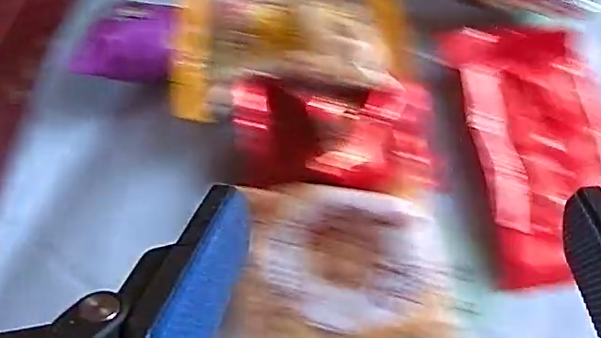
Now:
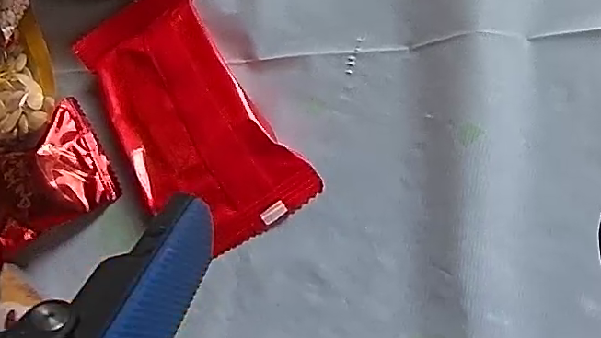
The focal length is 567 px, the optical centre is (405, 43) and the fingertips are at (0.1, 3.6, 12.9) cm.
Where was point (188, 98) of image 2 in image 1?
[575, 146]
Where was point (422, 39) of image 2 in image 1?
out of view
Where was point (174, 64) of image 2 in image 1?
[569, 109]
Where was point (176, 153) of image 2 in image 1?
[549, 188]
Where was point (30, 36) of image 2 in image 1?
out of view
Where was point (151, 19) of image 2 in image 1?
[547, 57]
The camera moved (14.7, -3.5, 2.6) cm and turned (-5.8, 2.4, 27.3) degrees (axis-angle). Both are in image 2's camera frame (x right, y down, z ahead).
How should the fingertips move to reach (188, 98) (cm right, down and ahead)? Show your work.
Match in image 1: (575, 146)
Lens distortion: large, but it mostly cancels out here
With the camera's turn undone = (575, 146) rotated by (5.8, -2.4, -27.3) degrees = (564, 7)
Disparity in x = 564 − 188 = 376 px
Pixels from centre = 564 − 405 = 159 px
Depth = (focal length × move right − pixels from centre × move ahead) ÷ disparity = (567 × 14.7 − 159 × 2.6) ÷ 376 = (8334.9 − 413.4) ÷ 376 = 7921.5 ÷ 376 = 21.1 cm
Right of the camera ≈ -8.5 cm
Down from the camera ≈ 2.2 cm
Offset = (right, down, depth) − fingertips = (-8.5, 2.2, 21.1) − (0.1, 3.6, 12.9) = (-8.6, -1.4, 8.2) cm
Would closing now pinch that exact spot? no
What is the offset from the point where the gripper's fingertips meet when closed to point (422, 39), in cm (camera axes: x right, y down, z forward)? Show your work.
Match in image 1: out of view, so can't triangulate
Depth by eye ≈ 20.7 cm
Right of the camera = (x − centre x) × depth ÷ focal length = (422 − 405) × 20.7 ÷ 567 = 0.6 cm
Down from the camera = (y − centre y) × depth ÷ focal length = (39 − 43) × 20.7 ÷ 567 = -0.1 cm
Offset = (right, down, depth) − fingertips = (0.6, -0.1, 20.7) − (0.1, 3.6, 12.9) = (0.5, -3.7, 7.8) cm
Would closing now pinch that exact spot? no
